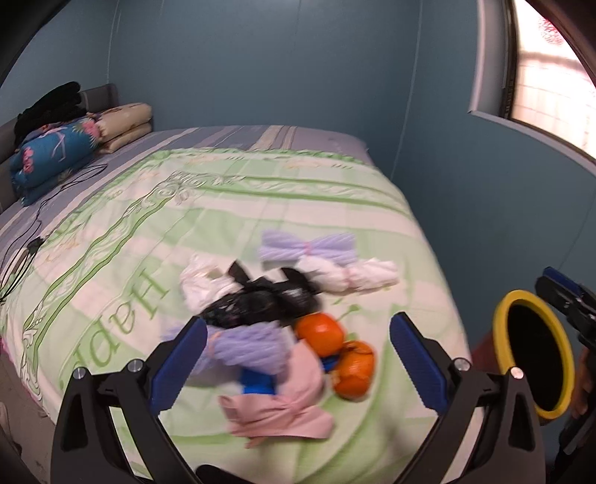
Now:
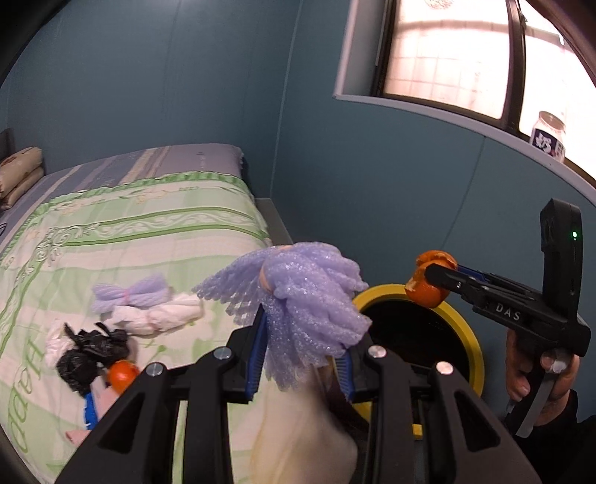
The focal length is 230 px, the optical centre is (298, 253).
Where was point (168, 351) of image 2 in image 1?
[362, 312]
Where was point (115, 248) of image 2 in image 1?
[273, 202]
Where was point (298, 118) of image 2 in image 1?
[427, 124]
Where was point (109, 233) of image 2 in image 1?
[261, 188]
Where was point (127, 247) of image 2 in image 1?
[288, 204]
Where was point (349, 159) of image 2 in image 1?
[483, 174]
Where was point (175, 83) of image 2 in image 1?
[303, 67]
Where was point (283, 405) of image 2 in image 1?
hidden
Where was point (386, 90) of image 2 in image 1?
[514, 115]
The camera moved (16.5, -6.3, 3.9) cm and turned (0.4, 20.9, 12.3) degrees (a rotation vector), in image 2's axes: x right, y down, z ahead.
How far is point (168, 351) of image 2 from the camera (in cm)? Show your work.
In image 1: (362, 312)
Lens distortion: too large to triangulate
Depth ≈ 24.9 cm
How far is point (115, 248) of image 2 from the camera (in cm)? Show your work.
In image 1: (273, 202)
Lens distortion: too large to triangulate
Depth ≈ 39.5 cm
